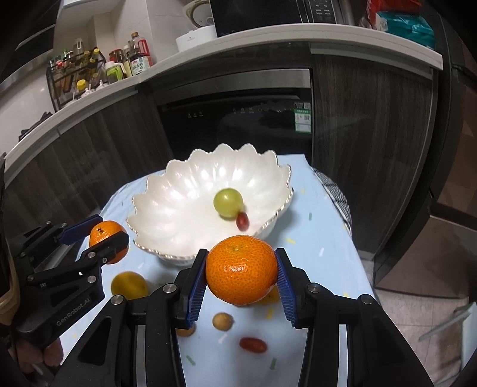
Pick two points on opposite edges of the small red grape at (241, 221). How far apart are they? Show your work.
Physical size ≈ 3.0 cm
Edges: (239, 213), (245, 230)
Size in the image = √((245 - 239)² + (230 - 213)²) = 18 px
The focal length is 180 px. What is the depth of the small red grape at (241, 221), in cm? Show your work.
Depth = focal length × physical size / size in the image = 180 × 3.0 / 18 = 30.0 cm
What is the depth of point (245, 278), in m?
0.088
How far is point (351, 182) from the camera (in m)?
0.469
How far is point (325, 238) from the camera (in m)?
0.251
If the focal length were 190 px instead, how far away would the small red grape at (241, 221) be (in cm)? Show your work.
Depth = focal length × physical size / size in the image = 190 × 3.0 / 18 = 31.7 cm
